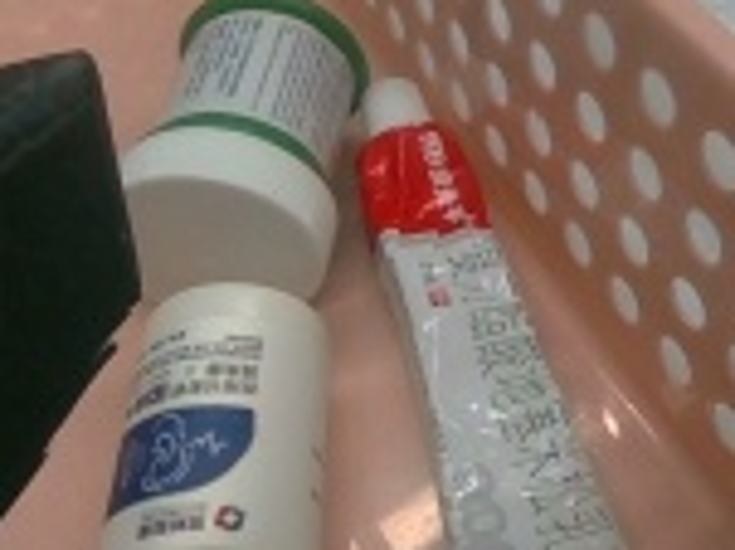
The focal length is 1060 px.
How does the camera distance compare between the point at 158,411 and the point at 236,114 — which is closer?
the point at 158,411

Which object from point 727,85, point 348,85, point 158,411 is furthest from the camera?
point 348,85

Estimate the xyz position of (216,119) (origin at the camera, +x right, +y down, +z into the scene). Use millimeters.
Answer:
(-26, -28, 197)

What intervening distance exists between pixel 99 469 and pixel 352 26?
0.394 ft

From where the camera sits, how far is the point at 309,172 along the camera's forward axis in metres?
0.197

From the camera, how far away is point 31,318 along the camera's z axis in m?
0.080

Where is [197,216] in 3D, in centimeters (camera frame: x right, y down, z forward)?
(-2.8, -1.1, 19.2)

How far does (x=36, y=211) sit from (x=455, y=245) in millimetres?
127

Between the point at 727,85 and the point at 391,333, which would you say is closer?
the point at 727,85

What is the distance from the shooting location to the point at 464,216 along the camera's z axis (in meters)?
0.205

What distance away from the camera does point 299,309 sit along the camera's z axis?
0.185m

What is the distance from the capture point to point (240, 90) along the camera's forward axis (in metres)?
0.203

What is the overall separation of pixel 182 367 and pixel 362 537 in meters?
0.042

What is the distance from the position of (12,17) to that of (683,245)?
0.198 metres

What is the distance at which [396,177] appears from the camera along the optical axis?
21.2 cm

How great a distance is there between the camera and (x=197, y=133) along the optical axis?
0.194 meters

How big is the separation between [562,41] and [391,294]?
6.3 cm

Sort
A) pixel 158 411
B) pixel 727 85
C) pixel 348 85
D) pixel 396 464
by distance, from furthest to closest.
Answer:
pixel 348 85 → pixel 396 464 → pixel 158 411 → pixel 727 85

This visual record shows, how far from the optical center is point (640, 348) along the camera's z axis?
18.5cm

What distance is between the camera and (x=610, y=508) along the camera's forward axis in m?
0.173

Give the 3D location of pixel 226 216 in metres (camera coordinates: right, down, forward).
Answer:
(-0.023, -0.010, 0.192)

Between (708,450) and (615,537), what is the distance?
0.072 feet
